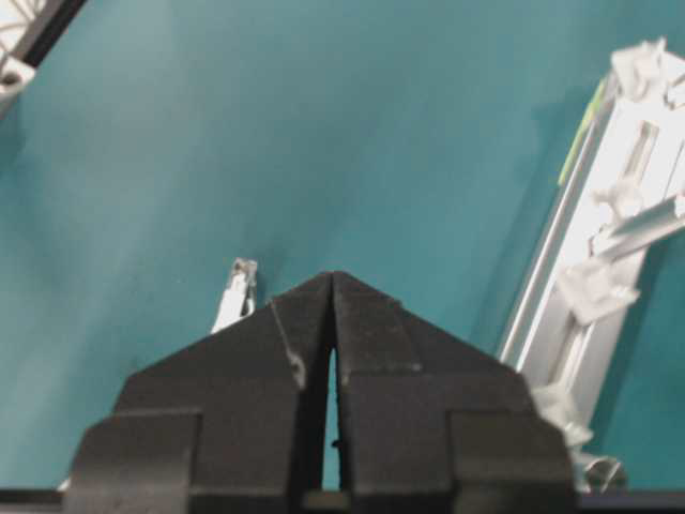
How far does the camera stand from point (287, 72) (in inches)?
11.45

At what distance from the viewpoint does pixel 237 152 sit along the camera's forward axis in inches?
10.92

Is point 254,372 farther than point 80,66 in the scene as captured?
No

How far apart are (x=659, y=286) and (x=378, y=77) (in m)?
0.145

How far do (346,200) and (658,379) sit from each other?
14.2 centimetres

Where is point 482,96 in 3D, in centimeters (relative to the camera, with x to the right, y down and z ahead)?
(6.2, -7.4, 30.2)

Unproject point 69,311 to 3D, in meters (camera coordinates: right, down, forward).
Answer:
(-0.097, 0.016, 0.251)

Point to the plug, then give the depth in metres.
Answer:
[241, 287], 0.250 metres

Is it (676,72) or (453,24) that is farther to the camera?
(453,24)

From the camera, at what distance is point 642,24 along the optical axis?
1.067ft

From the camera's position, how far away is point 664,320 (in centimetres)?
28.0

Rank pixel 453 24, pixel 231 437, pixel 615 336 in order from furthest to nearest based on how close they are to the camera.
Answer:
pixel 453 24 > pixel 615 336 > pixel 231 437

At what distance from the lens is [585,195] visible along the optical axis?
25.7cm

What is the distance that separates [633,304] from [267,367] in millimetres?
231

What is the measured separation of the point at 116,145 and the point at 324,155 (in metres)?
0.082

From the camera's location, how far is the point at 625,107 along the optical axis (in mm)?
259

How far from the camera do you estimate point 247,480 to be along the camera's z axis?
2.70 inches

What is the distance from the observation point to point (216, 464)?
0.071m
